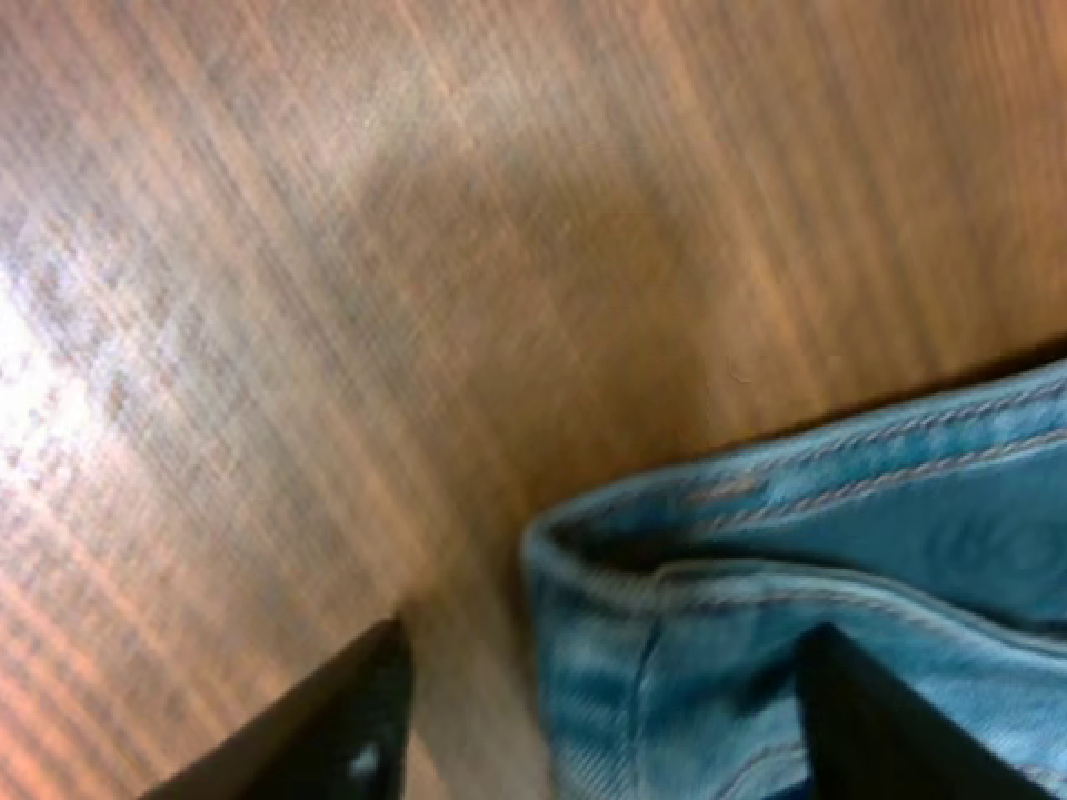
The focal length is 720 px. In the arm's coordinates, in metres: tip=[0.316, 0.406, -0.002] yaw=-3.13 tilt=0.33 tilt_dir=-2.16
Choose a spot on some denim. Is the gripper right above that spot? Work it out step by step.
Denim: at (961, 523)
Going straight down, the gripper lands at: (595, 634)
Gap right in the picture ≈ 0.056 m
Gap up in the picture ≈ 0.013 m
Picture right, in the arm's axes = (cos(yaw), sin(yaw)) = (cos(-3.13), sin(-3.13)) = (-1.000, -0.012)
Picture up, in the arm's axes = (-sin(yaw), cos(yaw)) = (0.012, -1.000)
Move = gap right × picture right + gap up × picture up = 0.056 × (-1.000, -0.012) + 0.013 × (0.012, -1.000) = (-0.056, -0.014) m
Target = tip + move = (0.316, 0.406) + (-0.056, -0.014) = (0.260, 0.392) m
Distance to move = √((-0.056)² + (-0.014)²) = 0.058 m
Lined up (within 0.02 m)? 0.058 ≥ 0.02, so no
